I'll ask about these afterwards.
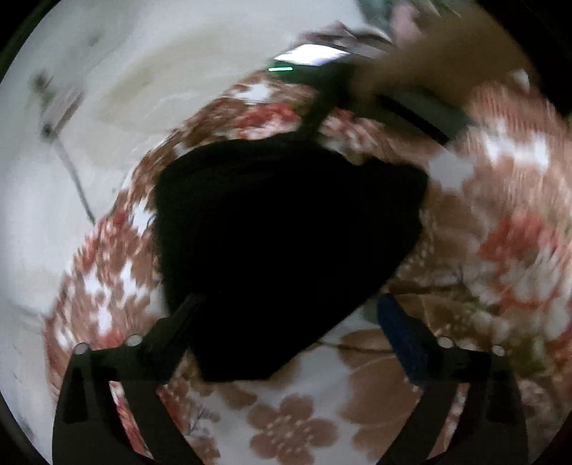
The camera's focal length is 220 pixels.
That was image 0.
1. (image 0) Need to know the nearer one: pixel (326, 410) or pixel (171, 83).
Pixel (326, 410) is closest.
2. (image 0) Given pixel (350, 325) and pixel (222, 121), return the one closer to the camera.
That would be pixel (350, 325).
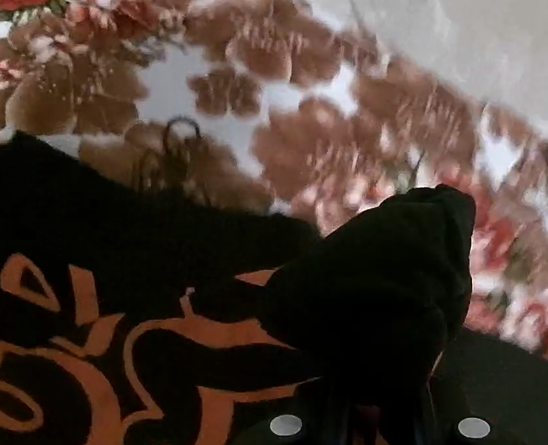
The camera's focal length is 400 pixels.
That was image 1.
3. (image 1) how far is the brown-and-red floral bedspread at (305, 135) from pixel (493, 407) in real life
Around 34 centimeters.
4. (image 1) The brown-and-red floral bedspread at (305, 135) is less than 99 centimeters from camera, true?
Yes.
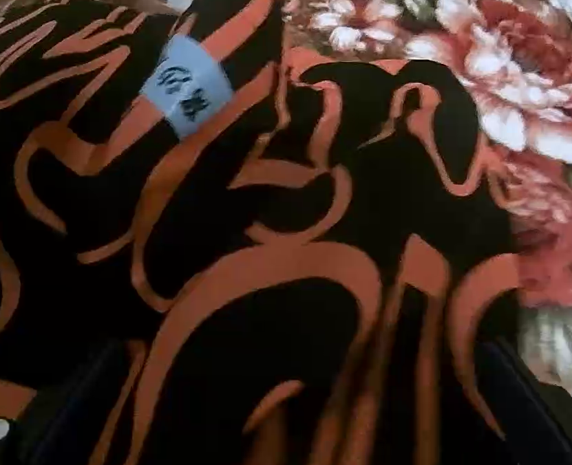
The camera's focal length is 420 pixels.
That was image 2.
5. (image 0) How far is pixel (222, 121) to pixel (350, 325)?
I'd say 57 centimeters.
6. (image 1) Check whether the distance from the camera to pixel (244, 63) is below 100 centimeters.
Yes.
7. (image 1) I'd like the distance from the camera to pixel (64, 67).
I'd say 36 centimeters.
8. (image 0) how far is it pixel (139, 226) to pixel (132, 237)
My estimate is 4 centimeters.
